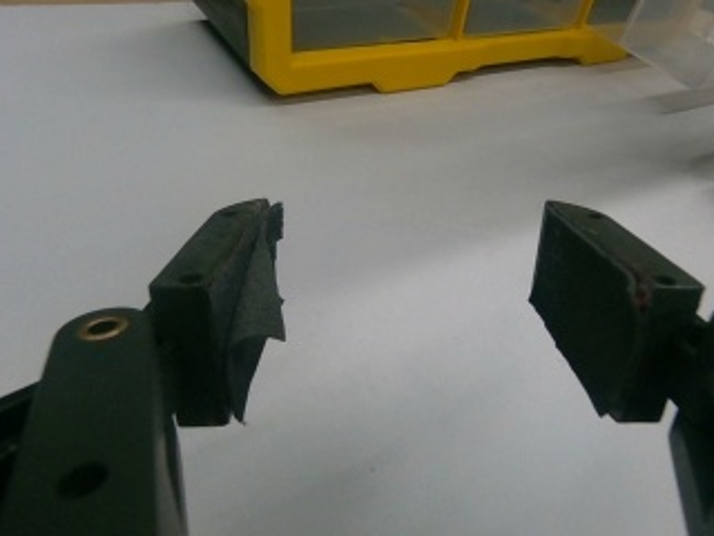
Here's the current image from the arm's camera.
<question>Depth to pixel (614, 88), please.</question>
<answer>35.2 centimeters</answer>
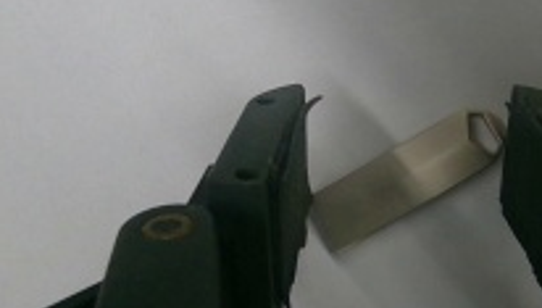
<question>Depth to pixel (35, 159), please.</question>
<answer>13.2 centimeters</answer>
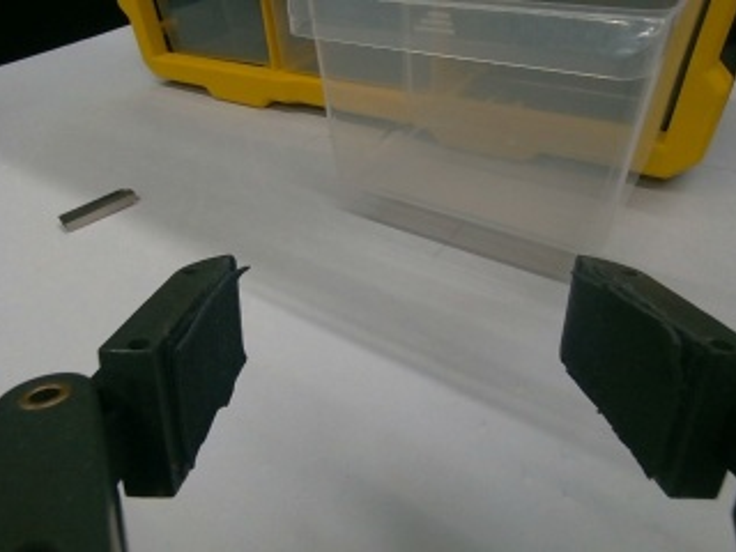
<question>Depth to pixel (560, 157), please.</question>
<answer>16.0 centimeters</answer>
